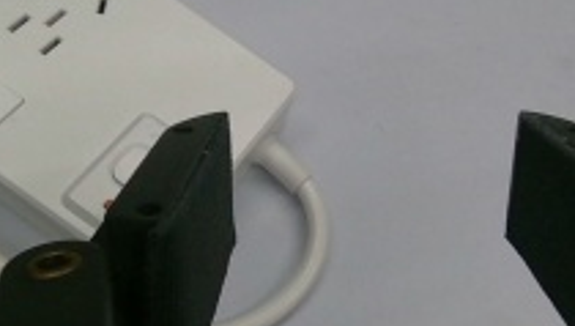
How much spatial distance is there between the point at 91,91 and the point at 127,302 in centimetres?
12.6

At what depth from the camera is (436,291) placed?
8.36 inches

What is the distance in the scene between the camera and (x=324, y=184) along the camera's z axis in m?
0.221

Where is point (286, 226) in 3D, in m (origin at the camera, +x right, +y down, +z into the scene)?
(0.000, 0.022, 0.211)

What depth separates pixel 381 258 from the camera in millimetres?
213

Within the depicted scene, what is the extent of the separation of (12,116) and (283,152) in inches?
3.35

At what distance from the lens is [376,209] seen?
221 millimetres

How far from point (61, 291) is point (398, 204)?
16.8cm

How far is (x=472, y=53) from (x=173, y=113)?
144 mm

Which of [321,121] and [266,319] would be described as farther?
[321,121]

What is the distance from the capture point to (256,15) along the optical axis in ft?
0.810

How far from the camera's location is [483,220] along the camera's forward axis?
229mm

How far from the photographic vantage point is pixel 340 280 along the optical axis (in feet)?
0.678

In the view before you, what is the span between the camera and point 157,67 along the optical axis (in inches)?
7.84

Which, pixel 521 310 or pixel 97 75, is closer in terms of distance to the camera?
pixel 97 75

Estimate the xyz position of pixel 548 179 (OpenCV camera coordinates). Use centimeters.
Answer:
(4.2, 0.3, 9.3)

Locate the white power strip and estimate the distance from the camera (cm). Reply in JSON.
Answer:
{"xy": [1, 31], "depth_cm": 19.3}

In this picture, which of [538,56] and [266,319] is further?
[538,56]
